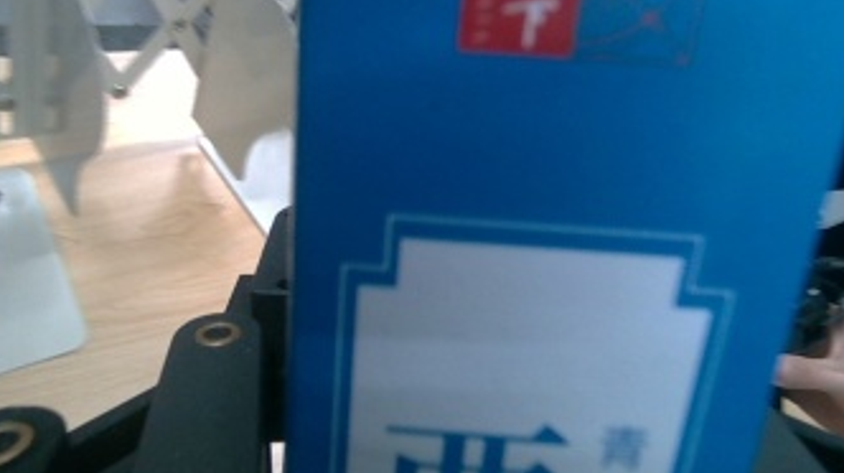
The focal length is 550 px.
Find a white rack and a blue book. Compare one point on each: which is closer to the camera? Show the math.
White rack: pixel (26, 125), depth ≈ 33.6 cm
Blue book: pixel (558, 214), depth ≈ 4.7 cm
Comparison: 4.7 < 33.6
Closer: blue book
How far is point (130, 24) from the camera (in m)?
1.593
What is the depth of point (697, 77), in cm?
4.3
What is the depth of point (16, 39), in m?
0.295
